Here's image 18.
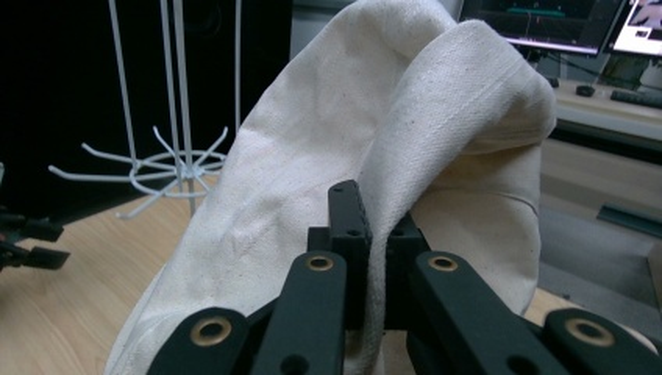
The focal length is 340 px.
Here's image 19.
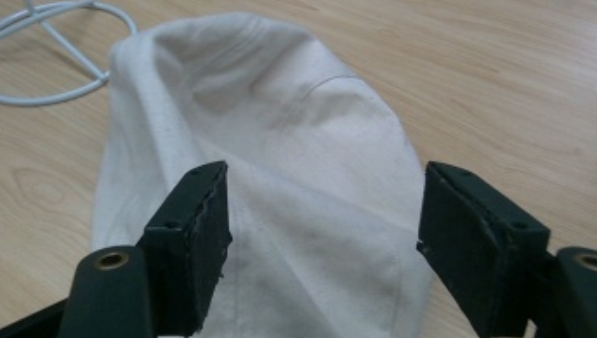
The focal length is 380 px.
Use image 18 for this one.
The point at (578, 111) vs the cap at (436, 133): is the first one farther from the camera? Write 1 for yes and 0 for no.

1

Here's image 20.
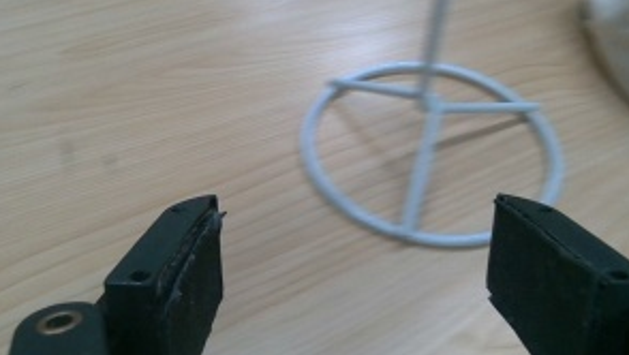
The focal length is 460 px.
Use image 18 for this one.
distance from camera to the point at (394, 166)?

0.091m

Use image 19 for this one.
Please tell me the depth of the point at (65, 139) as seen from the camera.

0.261m

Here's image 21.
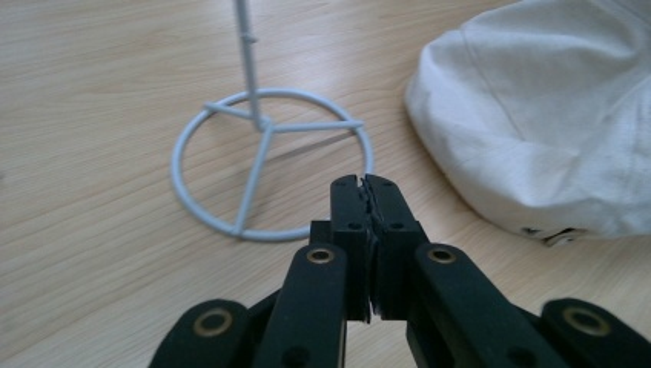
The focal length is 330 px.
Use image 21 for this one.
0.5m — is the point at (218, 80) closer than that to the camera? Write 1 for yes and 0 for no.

1

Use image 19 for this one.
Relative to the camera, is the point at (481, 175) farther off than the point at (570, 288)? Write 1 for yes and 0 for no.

1

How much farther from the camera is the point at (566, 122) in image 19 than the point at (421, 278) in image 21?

0.227m

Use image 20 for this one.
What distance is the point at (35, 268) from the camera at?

0.198m

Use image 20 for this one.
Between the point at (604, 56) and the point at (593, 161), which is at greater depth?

The point at (604, 56)

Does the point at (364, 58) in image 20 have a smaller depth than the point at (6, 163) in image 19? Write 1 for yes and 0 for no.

0

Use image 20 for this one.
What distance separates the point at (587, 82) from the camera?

0.293m

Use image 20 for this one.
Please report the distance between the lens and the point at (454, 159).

0.247m

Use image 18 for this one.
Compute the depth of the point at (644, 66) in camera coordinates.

1.397m

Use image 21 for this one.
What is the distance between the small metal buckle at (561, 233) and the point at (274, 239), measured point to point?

0.169m

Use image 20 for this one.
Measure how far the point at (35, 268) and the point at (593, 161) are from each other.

0.279m

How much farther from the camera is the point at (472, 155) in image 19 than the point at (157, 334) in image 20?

0.203m

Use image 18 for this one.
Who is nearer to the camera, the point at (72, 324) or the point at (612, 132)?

The point at (72, 324)

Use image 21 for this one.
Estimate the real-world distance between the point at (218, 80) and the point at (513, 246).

0.252m

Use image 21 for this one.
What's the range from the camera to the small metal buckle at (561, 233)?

0.195m

